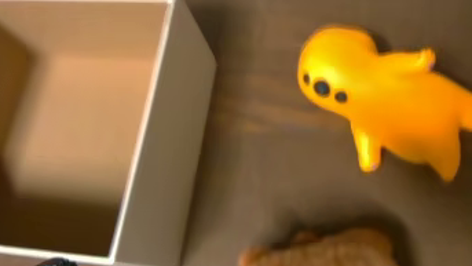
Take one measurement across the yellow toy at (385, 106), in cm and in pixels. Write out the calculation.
Actual size ≈ 12.3 cm
Endpoints: (299, 82), (468, 130)
Size in pixels = √((468 − 299)² + (130 − 82)²) = 176 px
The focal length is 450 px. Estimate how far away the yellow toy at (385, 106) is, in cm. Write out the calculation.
Distance from the camera = focal length × actual size / size in pixels = 450 × 12.3 / 176 = 31.4 cm
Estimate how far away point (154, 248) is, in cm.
29.5
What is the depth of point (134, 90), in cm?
39.8
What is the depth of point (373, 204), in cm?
33.9
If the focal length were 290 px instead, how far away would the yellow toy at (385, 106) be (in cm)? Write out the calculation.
Distance from the camera = focal length × actual size / size in pixels = 290 × 12.3 / 176 = 20.3 cm
